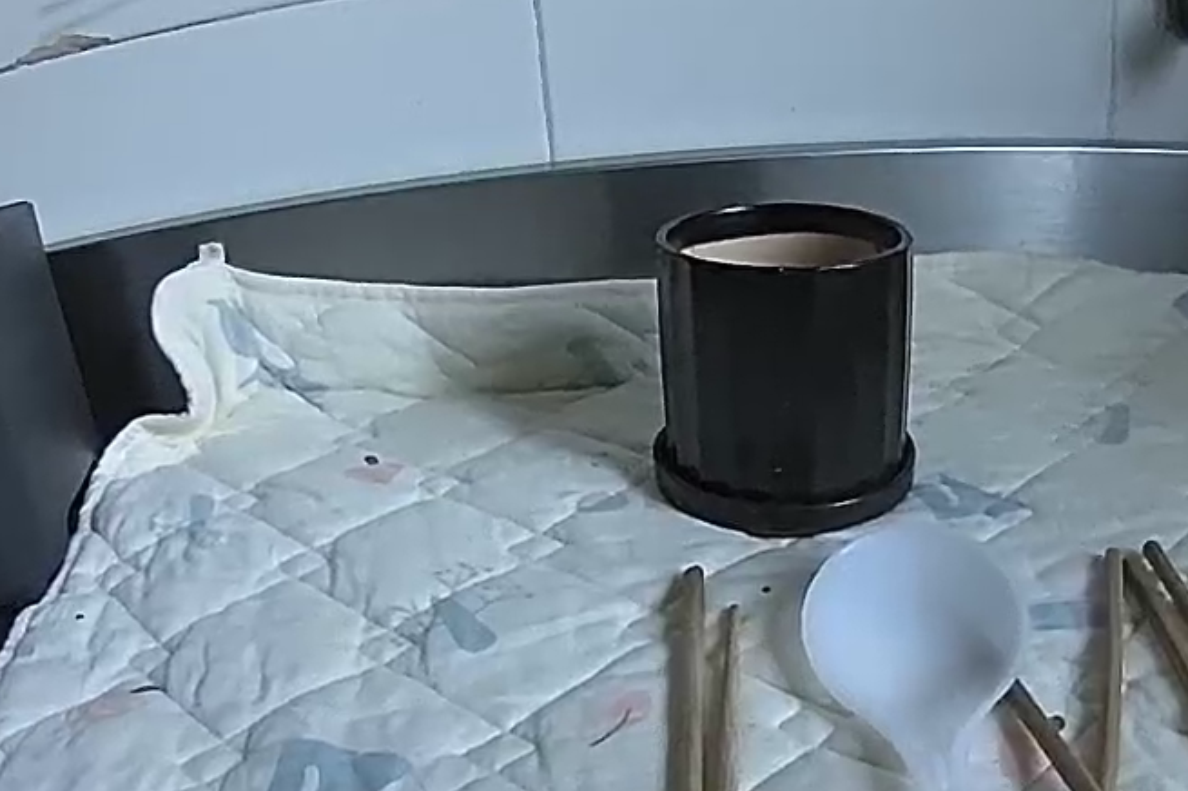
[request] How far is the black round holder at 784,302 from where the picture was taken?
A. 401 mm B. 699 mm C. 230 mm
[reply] A
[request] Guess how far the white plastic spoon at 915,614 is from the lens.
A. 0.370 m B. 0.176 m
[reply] A
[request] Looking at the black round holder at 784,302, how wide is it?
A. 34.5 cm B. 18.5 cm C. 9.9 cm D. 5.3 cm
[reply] C
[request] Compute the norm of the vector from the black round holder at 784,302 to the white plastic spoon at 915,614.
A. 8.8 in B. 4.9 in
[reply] B
